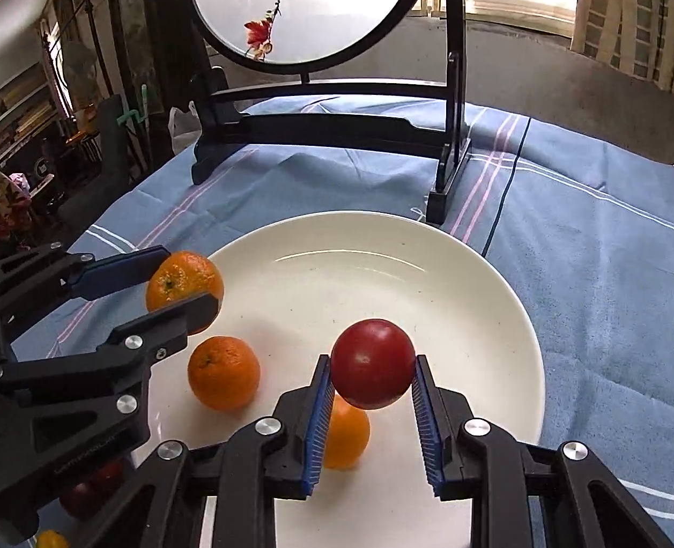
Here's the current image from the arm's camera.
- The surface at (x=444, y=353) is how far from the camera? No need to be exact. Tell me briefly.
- Roughly 19 cm.
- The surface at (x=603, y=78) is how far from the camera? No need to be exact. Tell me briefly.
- Roughly 54 cm.
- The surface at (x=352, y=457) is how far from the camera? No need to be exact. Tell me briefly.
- Roughly 14 cm.
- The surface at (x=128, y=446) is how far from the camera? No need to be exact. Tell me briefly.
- Roughly 8 cm.
